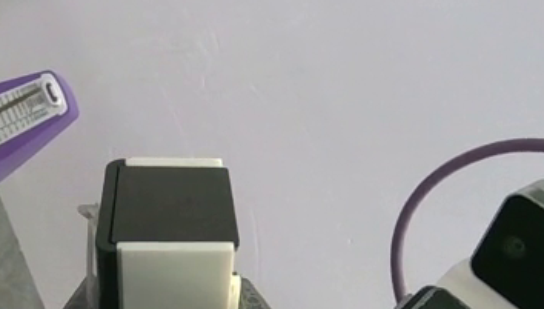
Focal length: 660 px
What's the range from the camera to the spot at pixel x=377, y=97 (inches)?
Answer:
The camera is 33.7 in from the spot at pixel x=377, y=97.
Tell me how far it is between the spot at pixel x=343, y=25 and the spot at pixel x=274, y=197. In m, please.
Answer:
The distance is about 0.236 m.
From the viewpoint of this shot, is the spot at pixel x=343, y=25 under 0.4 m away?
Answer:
no
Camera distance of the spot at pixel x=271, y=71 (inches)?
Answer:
About 34.2 in.
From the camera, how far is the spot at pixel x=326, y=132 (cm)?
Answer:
Maybe 85.1 cm.
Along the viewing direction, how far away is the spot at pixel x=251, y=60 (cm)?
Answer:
The camera is 87.4 cm from the spot at pixel x=251, y=60.
